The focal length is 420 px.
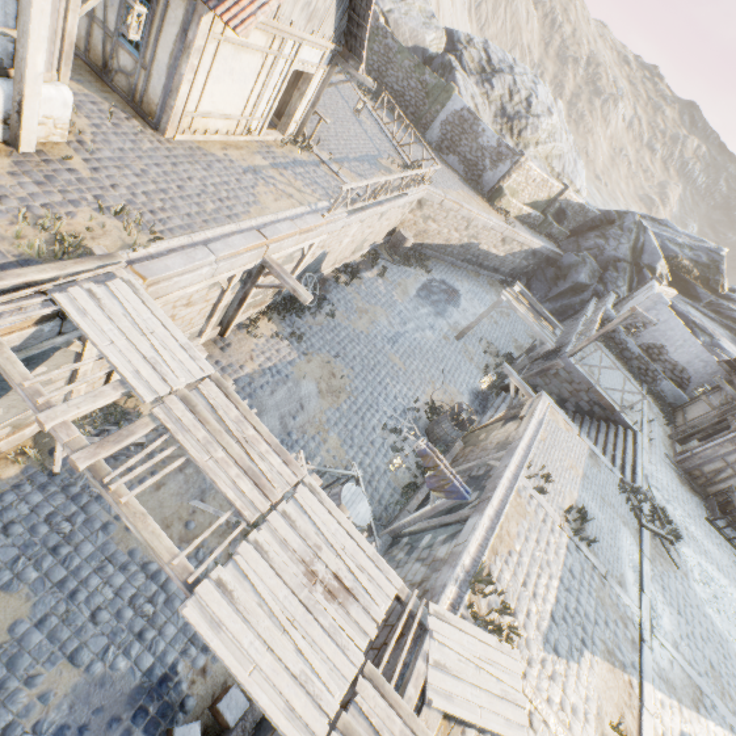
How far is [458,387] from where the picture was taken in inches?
698

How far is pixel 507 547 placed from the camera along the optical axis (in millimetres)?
8414

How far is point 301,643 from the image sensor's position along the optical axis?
4.82 m

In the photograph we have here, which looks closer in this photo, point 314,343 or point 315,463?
point 315,463

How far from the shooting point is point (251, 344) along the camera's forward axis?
1212cm

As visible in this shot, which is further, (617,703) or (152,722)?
(617,703)

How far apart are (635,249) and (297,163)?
26.7m

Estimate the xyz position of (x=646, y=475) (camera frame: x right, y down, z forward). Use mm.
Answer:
(9425, 3652, 14825)

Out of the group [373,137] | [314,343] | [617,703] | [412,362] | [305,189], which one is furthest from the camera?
[373,137]

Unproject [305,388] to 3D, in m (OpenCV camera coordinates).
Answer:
(-1.89, 0.62, 12.36)

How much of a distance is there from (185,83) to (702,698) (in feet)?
56.7

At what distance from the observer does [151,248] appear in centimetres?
734

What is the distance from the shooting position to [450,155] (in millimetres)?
27098

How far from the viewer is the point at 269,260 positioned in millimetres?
9896

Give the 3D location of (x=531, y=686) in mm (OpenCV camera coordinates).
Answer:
(2559, 5006, 6793)

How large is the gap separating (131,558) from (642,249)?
112 feet

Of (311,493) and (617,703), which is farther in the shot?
(617,703)

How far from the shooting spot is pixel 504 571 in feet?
26.2

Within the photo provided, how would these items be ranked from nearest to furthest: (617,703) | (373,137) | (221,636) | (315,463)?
(221,636) → (617,703) → (315,463) → (373,137)

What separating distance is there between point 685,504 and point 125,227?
19.1m

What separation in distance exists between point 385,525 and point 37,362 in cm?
849

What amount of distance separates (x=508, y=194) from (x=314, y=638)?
27.3m

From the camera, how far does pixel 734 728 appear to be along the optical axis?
9330 millimetres
